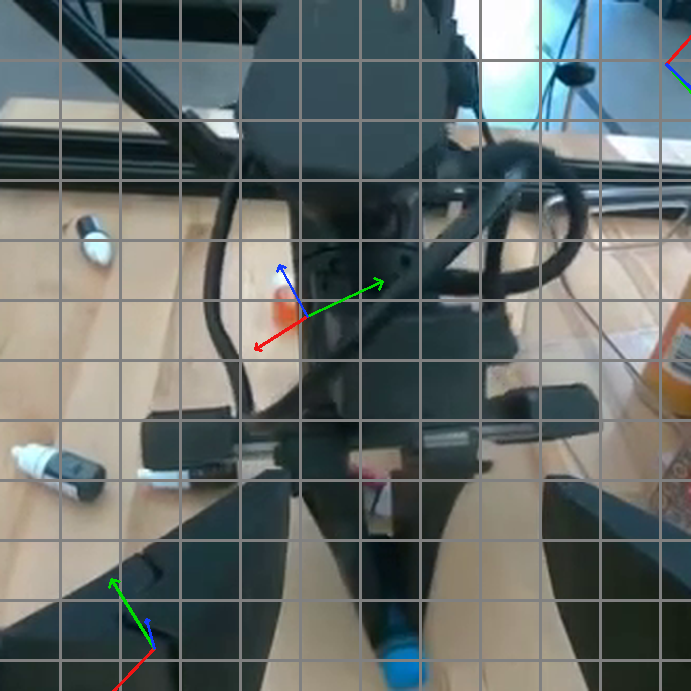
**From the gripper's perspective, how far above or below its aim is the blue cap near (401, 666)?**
13.1cm down

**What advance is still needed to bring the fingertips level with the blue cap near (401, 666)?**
around 10.2cm

